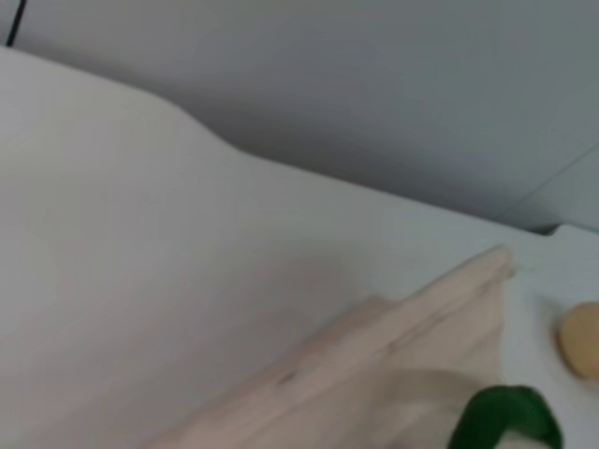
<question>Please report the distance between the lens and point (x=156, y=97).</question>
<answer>12.9 in</answer>
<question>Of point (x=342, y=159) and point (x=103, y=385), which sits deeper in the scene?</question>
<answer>point (x=342, y=159)</answer>
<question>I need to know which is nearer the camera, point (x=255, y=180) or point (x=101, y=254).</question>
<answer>point (x=101, y=254)</answer>
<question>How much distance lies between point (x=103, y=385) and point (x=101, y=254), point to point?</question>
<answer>2.4 in</answer>
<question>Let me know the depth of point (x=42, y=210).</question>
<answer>10.0 in</answer>
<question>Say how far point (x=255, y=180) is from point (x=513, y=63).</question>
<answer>7.1 in</answer>
